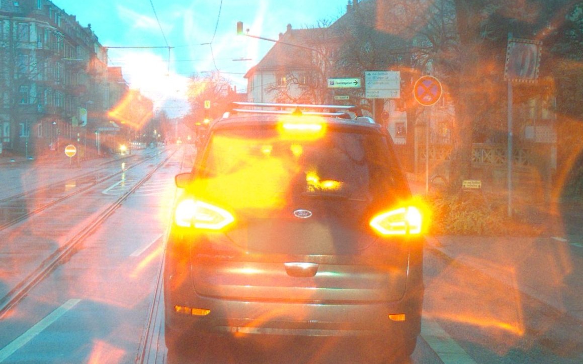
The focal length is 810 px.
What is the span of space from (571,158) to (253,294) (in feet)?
45.2

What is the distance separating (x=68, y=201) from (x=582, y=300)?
4074 cm

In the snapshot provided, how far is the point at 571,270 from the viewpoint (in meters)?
10.5

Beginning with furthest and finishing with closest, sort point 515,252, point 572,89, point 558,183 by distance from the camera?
point 558,183
point 572,89
point 515,252

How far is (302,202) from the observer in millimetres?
5179

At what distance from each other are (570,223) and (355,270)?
1109 cm

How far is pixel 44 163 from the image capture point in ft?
150

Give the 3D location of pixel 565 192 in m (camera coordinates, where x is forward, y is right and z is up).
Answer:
(20.13, 6.70, -0.23)

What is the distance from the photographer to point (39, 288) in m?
8.62

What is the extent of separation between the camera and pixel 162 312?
519cm

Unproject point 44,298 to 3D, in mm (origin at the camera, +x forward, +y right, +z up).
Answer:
(8079, -2462, -1109)

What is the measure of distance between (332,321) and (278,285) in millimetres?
392

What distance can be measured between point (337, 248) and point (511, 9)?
49.5 ft

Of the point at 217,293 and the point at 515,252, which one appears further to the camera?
the point at 515,252

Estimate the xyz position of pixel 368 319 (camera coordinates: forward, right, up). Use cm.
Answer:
(515, 48, -82)

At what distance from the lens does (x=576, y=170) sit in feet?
57.3

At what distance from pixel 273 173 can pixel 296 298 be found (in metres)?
0.78

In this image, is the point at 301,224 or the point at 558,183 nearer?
the point at 301,224

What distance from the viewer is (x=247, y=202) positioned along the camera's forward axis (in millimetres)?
5137

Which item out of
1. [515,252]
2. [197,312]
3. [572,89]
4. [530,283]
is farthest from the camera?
[572,89]

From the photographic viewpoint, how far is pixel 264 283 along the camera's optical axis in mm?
5229

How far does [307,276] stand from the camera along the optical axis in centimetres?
515
